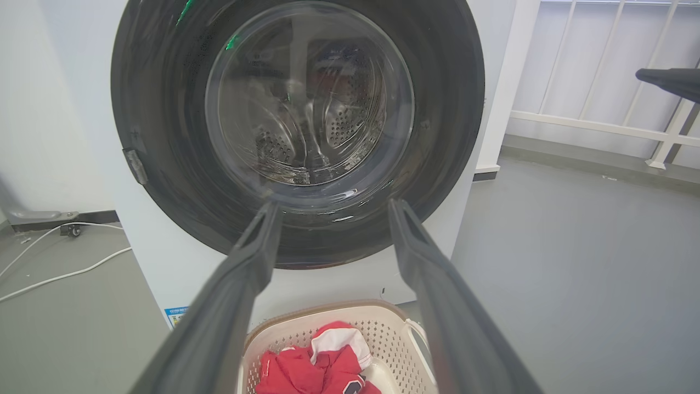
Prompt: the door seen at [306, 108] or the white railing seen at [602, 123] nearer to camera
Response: The door

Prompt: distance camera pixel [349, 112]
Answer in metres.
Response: 0.440 m

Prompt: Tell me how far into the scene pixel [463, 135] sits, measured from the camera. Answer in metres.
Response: 0.412 m

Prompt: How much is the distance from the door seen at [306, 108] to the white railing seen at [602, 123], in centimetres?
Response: 191.5 cm

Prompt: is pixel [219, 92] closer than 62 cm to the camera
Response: Yes

